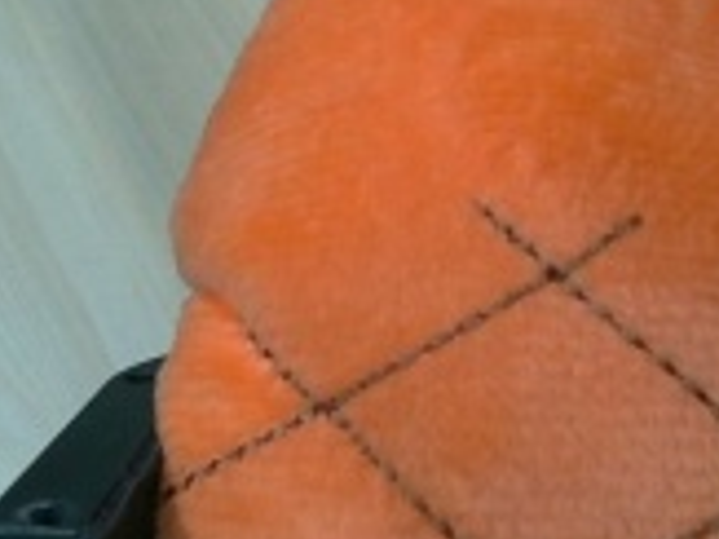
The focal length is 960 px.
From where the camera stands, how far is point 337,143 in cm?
7.7

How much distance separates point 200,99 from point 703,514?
0.928ft

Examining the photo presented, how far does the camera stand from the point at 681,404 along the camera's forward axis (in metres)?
0.07

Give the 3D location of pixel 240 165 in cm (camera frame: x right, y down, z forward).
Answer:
(-1.0, -0.8, 8.1)

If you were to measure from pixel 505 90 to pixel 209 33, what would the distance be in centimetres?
28.3

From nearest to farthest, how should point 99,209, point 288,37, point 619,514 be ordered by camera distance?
point 619,514
point 288,37
point 99,209

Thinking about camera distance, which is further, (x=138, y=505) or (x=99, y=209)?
(x=99, y=209)

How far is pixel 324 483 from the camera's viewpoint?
0.231 feet

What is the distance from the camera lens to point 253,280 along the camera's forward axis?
0.08 metres

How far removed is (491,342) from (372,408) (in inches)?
0.40

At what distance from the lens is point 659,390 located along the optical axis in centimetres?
6.7

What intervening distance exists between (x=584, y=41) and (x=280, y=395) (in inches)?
1.43

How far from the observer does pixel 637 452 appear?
66 millimetres

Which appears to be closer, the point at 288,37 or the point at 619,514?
the point at 619,514

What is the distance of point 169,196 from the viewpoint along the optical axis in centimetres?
30.9

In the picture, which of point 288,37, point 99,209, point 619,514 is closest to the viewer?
point 619,514

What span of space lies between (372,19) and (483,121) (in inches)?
0.59

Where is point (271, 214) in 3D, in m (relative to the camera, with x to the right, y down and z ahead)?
(-0.007, -0.004, 0.077)

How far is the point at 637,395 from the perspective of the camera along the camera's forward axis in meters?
0.07

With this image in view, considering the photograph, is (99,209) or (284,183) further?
(99,209)

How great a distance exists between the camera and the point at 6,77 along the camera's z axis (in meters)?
0.34

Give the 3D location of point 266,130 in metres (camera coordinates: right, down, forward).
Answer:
(-0.007, -0.011, 0.081)
